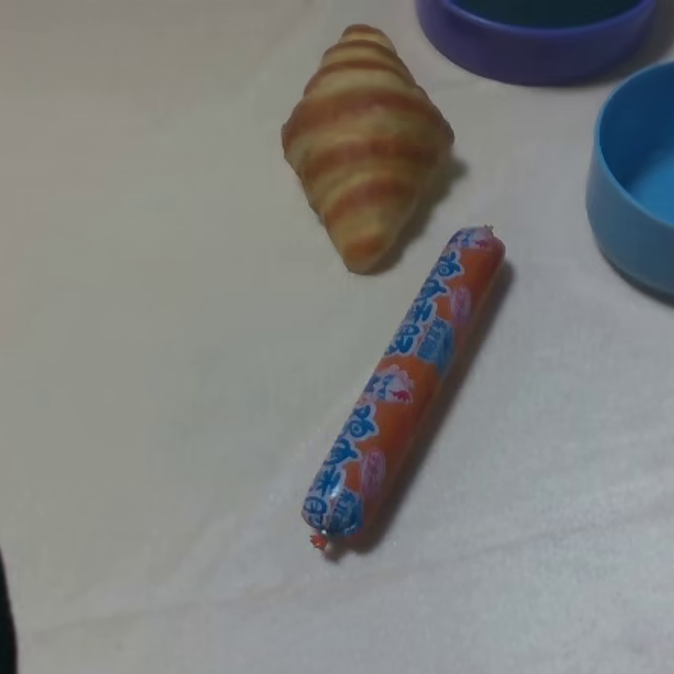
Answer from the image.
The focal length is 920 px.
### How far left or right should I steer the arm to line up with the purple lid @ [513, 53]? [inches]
3.5 inches right.

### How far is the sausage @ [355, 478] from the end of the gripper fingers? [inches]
Approx. 9.4 inches.

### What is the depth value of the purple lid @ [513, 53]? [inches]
Approx. 19.6 inches.

